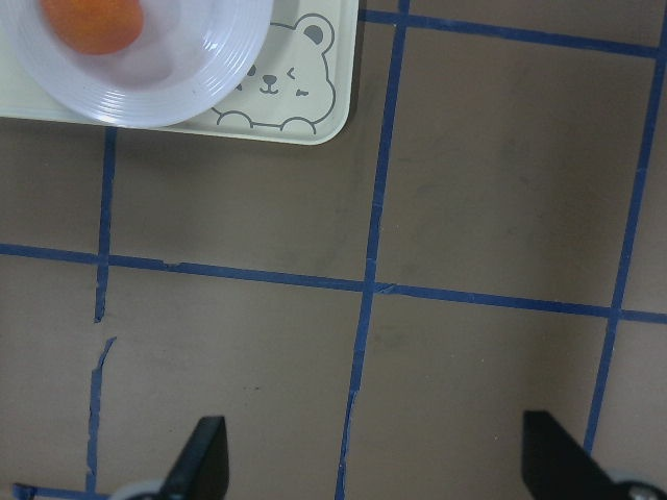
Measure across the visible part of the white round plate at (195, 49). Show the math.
Real size ≈ 19.6 cm
Opposite edges: (22, 64), (251, 64)
Apparent size = 251 − 22 = 229 px
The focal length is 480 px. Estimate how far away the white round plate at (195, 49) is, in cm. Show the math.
Distance from the camera = focal length × real size ÷ apparent size = 480 × 19.6 ÷ 229 = 41.1 cm
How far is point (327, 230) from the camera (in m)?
0.443
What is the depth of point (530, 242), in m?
0.449
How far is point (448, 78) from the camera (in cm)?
42.7
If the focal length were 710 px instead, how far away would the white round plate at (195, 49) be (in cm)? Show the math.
Distance from the camera = focal length × real size ÷ apparent size = 710 × 19.6 ÷ 229 = 60.8 cm
